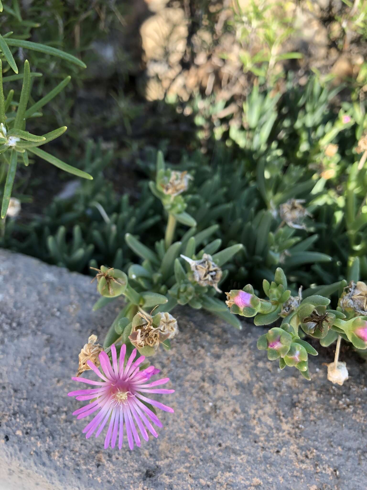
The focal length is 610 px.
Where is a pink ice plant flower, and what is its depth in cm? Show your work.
Position in the image: (121, 400)
Edges: (120, 448), (121, 347)
Apparent size = √((121 − 120)² + (448 − 347)²) = 101 px
Real size ≈ 3.9 cm
Depth = focal length × real size / apparent size = 610 × 3.9 / 101 = 23.6 cm
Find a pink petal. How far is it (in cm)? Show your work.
Position in the image: (128, 429)
Edges: (123, 405), (132, 448)
Apparent size = √((132 − 123)² + (448 − 405)²) = 44 px
Real size ≈ 1.7 cm
Depth = focal length × real size / apparent size = 610 × 1.7 / 44 = 23.6 cm
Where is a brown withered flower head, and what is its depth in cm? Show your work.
Position in the image: (153, 331)
Edges: (129, 339), (176, 322)
Apparent size = √((176 − 129)² + (339 − 322)²) = 50 px
Real size ≈ 1.9 cm
Depth = focal length × real size / apparent size = 610 × 1.9 / 50 = 23.2 cm
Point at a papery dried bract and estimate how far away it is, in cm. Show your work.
Position in the image: (89, 354)
Edges: (79, 375), (96, 335)
Apparent size = √((96 − 79)² + (375 − 335)²) = 43 px
Real size ≈ 1.7 cm
Depth = focal length × real size / apparent size = 610 × 1.7 / 43 = 24.1 cm
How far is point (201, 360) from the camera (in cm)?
28.8
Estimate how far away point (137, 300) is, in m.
0.270
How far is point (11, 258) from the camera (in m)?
0.334
